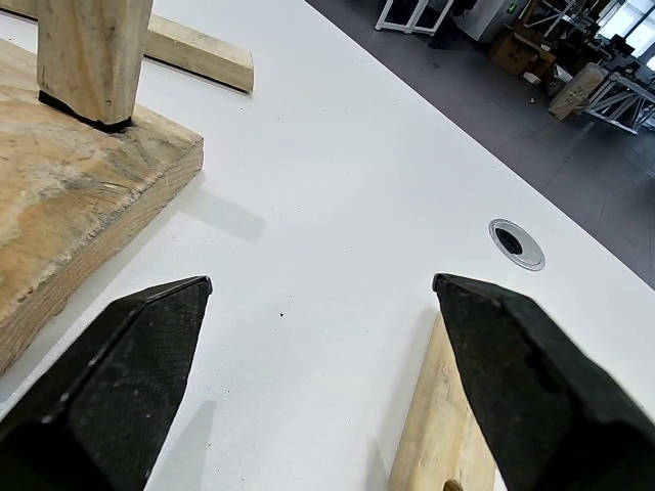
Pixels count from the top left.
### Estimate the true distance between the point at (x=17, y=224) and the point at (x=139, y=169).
5.6 centimetres.

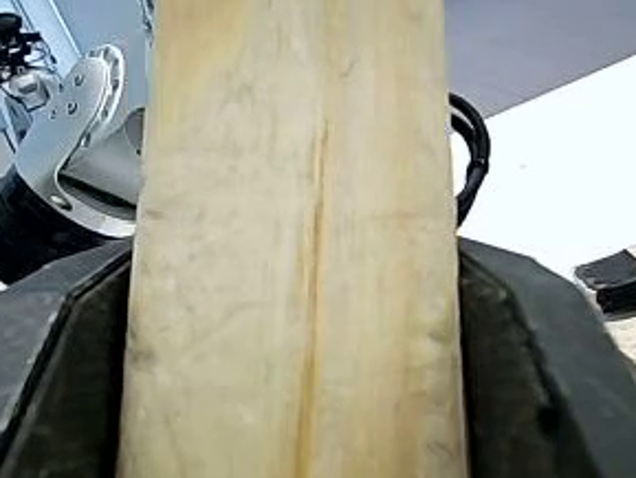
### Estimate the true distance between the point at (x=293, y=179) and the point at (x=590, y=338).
3.8 centimetres.

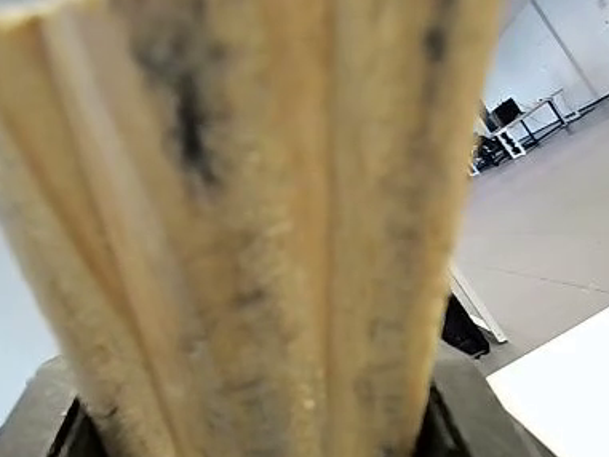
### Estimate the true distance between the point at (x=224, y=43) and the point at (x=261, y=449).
5.3 centimetres.

